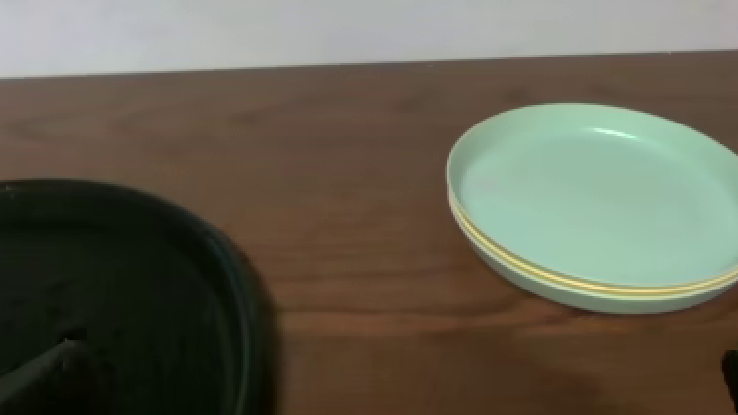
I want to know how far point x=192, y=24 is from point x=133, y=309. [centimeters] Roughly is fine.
33 cm.

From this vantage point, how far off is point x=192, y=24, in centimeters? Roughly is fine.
59 cm.

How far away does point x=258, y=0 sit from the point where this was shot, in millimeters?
579 mm.

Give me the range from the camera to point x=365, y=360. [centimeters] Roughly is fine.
31 cm.

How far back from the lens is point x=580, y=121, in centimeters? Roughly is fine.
43 cm.

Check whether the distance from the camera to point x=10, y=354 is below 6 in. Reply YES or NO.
NO.

